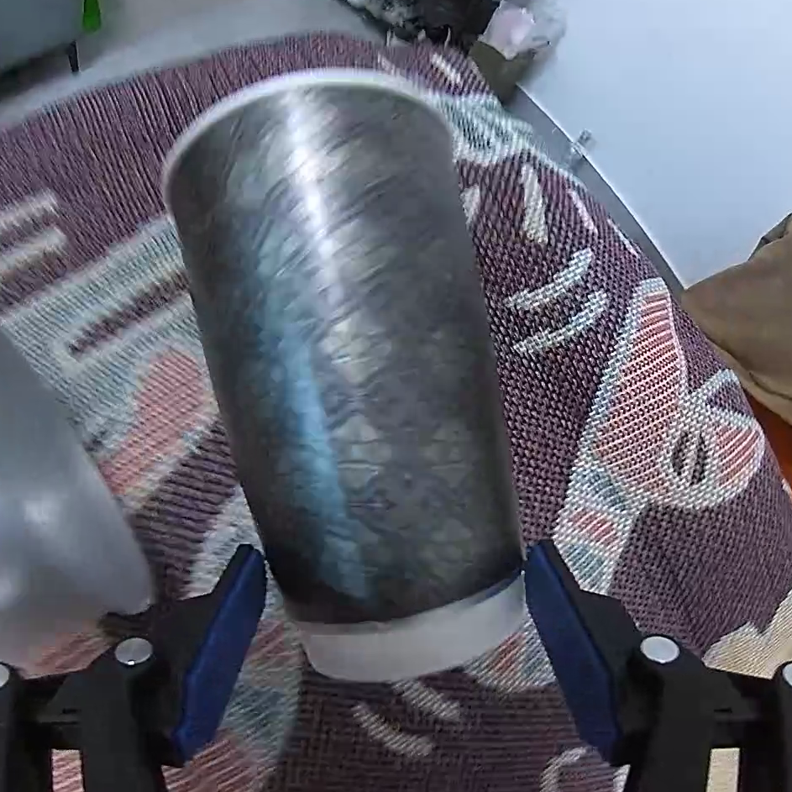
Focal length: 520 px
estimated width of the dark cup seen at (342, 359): 0.062 m
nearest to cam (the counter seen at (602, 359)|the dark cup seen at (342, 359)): the dark cup
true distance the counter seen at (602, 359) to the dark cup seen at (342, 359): 0.125 m
